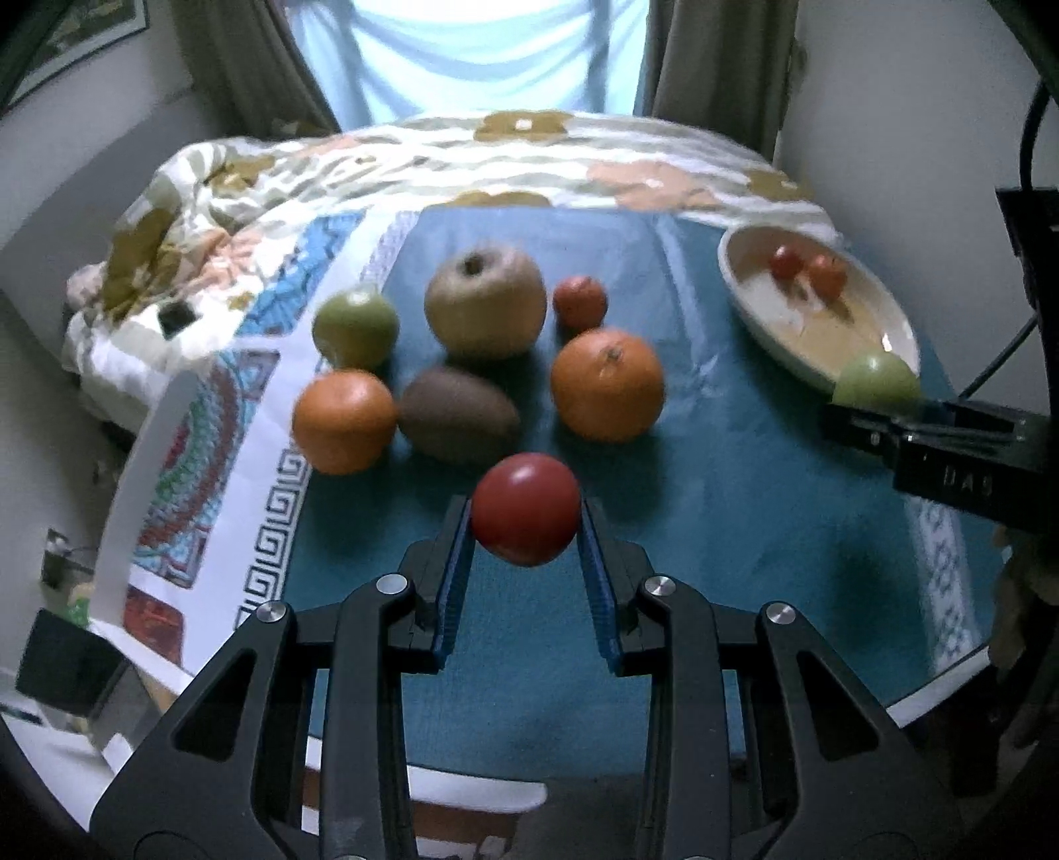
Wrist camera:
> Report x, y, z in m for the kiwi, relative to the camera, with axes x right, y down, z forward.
-0.033, 0.004, 0.194
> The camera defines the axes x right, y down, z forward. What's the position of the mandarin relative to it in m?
-0.087, 0.008, 0.181
